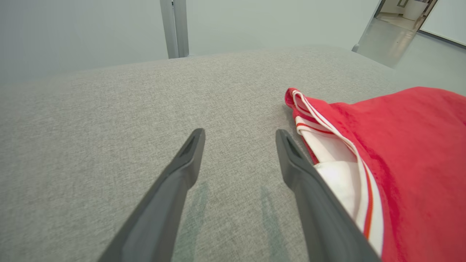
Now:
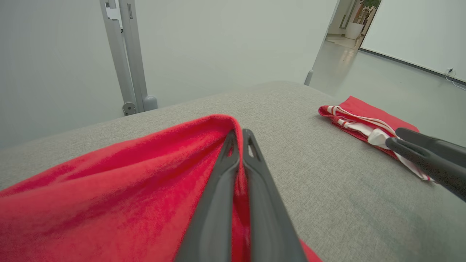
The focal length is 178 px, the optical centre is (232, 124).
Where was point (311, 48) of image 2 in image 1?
[361, 19]
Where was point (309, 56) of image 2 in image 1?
[357, 28]
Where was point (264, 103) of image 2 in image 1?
[301, 56]
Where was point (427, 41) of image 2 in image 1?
out of view
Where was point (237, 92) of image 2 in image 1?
[275, 47]
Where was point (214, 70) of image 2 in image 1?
[252, 34]
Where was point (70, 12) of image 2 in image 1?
out of view
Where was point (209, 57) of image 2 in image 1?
[249, 20]
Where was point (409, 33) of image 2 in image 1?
out of view
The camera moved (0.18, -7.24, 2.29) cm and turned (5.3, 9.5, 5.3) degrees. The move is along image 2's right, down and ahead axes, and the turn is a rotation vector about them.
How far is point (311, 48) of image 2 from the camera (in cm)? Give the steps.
Match in image 1: (361, 19)
Lens distortion: small
Corrected for the turn = (361, 19) rotated by (-5.3, -9.5, -5.3) degrees = (308, 40)
Disparity in y = 40 − 48 = -8 px, too small to triangulate
Estimated depth ≈ 103.6 cm
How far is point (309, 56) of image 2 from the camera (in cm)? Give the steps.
Match in image 1: (357, 28)
Lens distortion: small
Corrected for the turn = (357, 28) rotated by (-5.3, -9.5, -5.3) degrees = (306, 47)
Disparity in y = 47 − 56 = -9 px, too small to triangulate
Estimated depth ≈ 106.2 cm
